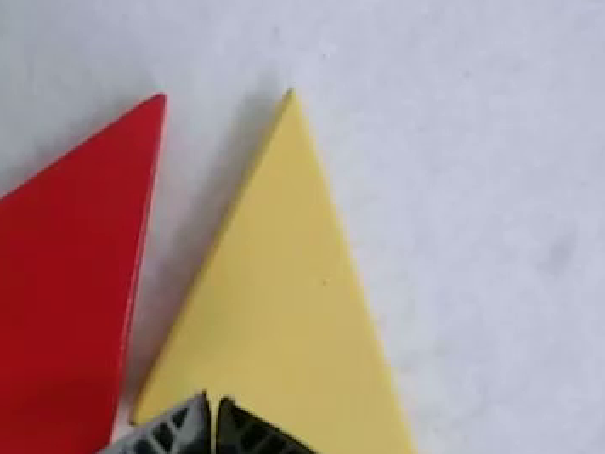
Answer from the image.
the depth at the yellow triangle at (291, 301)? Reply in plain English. The range from the camera to the yellow triangle at (291, 301) is 5.2 inches.
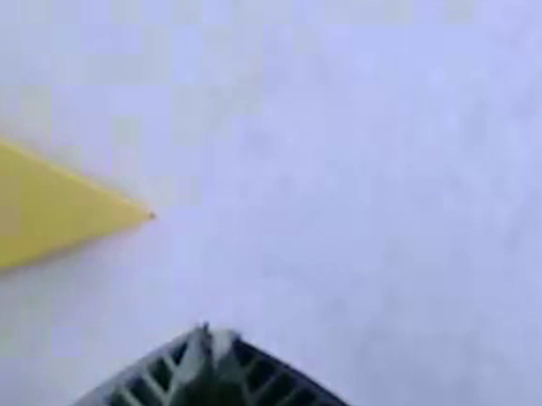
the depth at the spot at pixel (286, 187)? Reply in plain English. The range from the camera to the spot at pixel (286, 187) is 5.9 inches.
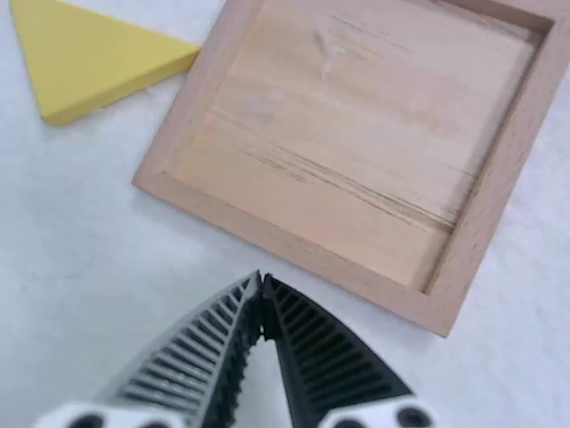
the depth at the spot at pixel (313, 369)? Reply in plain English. The range from the camera to the spot at pixel (313, 369) is 3.7 inches.
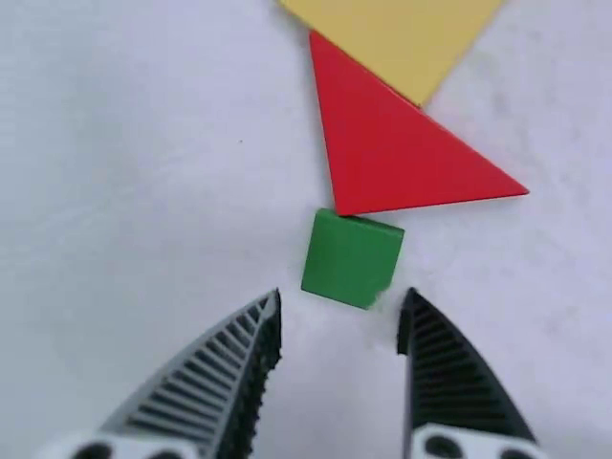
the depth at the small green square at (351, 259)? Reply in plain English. The range from the camera to the small green square at (351, 259) is 6.4 inches.
